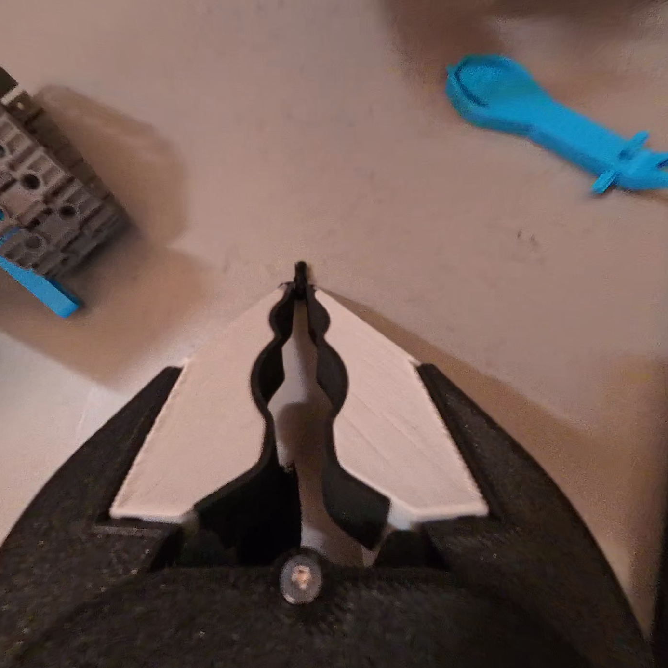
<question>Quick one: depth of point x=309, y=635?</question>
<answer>Close to 4.7 cm.</answer>
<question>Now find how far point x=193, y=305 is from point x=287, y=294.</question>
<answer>roughly 5.3 cm</answer>
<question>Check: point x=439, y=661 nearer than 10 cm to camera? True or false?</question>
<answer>True</answer>
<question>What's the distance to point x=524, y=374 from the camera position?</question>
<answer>The depth is 14.6 cm.</answer>
